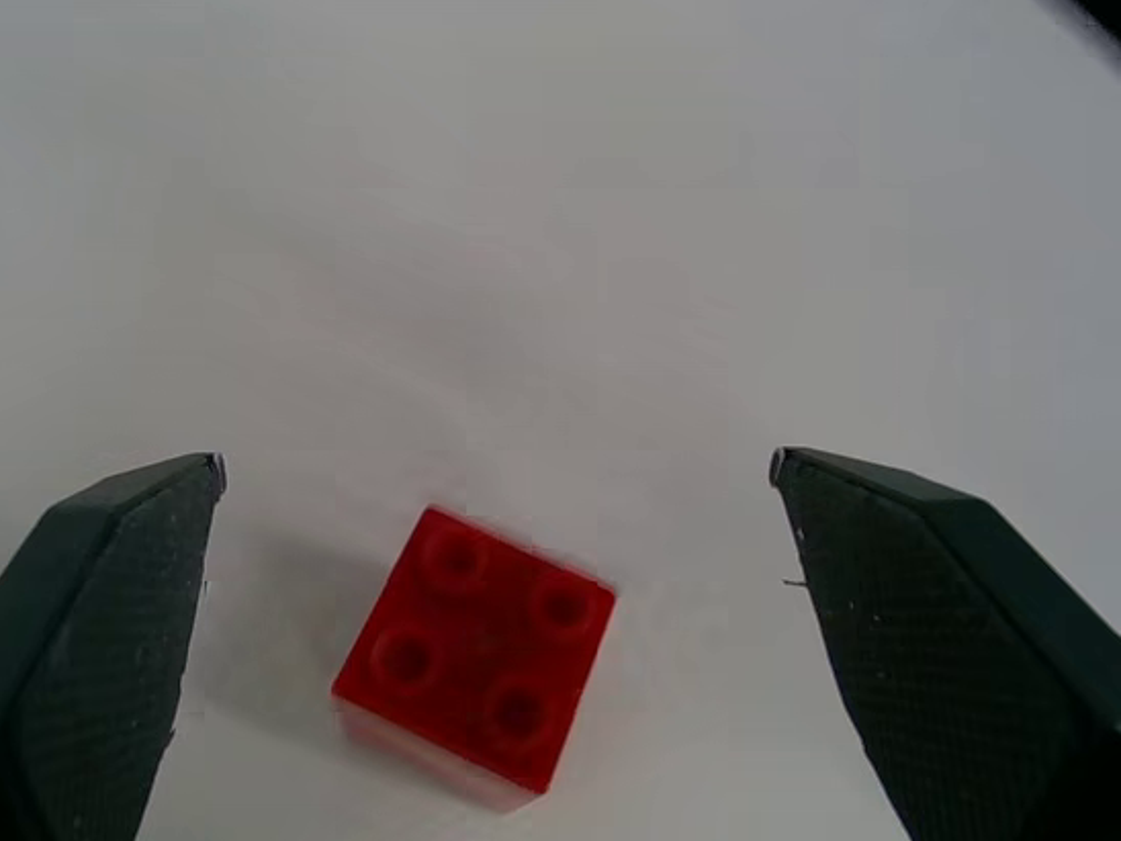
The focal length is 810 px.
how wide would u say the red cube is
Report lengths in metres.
0.032
